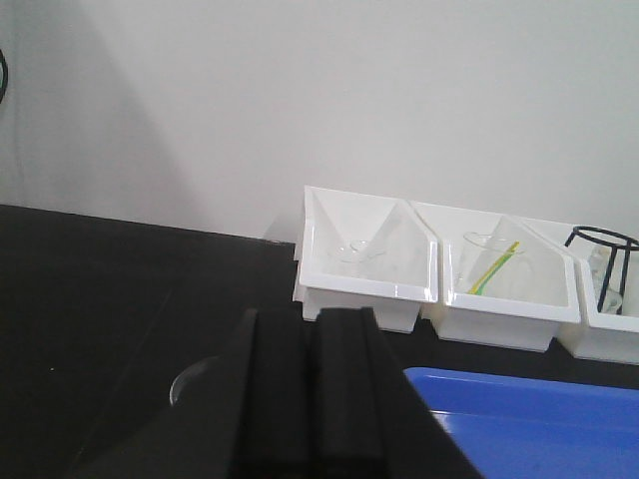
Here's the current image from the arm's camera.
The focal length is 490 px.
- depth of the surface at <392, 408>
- 8.0 centimeters
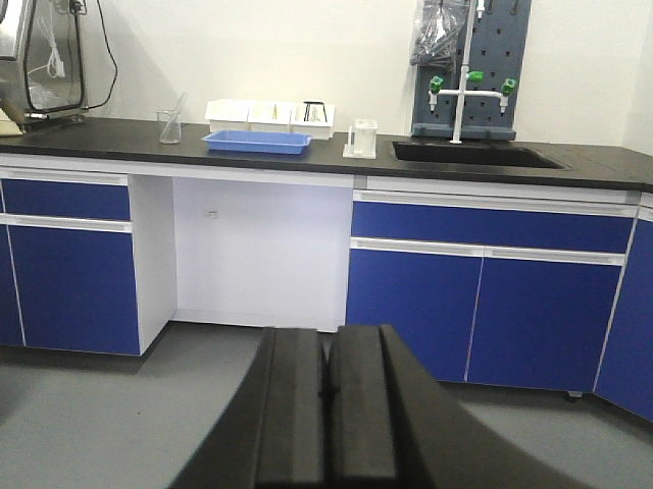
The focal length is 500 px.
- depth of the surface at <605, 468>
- 136.5 centimeters
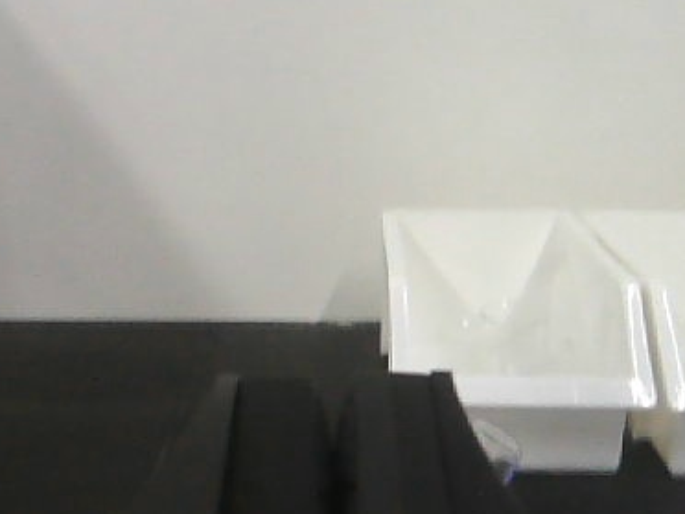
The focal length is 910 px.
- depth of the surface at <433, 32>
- 75.4 centimeters
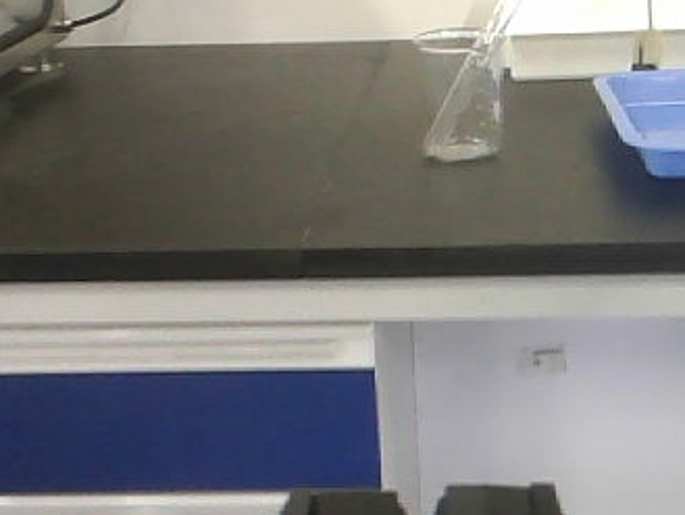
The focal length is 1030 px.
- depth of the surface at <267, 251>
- 70.2 centimeters
